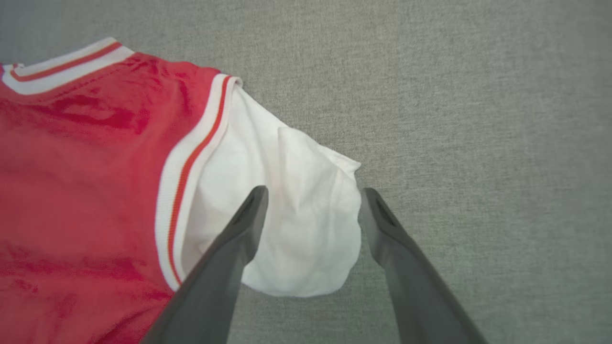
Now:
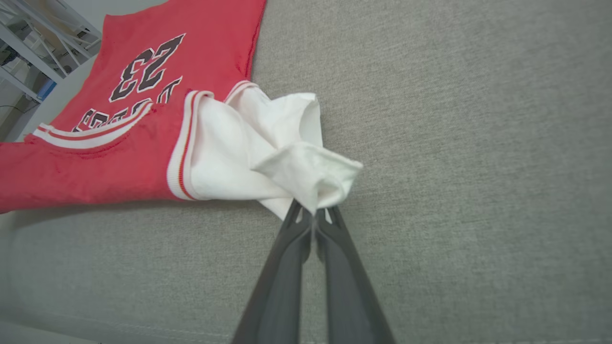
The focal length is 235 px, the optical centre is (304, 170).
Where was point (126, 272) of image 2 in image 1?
out of view
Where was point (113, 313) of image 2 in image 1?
out of view
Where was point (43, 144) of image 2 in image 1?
out of view
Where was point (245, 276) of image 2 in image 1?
out of view
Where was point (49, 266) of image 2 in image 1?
out of view
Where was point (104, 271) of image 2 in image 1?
out of view
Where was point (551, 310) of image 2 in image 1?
out of view
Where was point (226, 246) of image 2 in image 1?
out of view
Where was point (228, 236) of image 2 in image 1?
out of view
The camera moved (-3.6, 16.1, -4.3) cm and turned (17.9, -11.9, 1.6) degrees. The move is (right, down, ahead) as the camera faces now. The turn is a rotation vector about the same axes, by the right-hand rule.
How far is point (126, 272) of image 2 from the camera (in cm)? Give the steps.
Match in image 1: out of view, so can't triangulate
Estimated depth ≈ 17.5 cm
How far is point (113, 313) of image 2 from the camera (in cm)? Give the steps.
Match in image 1: out of view, so can't triangulate
Estimated depth ≈ 17.1 cm
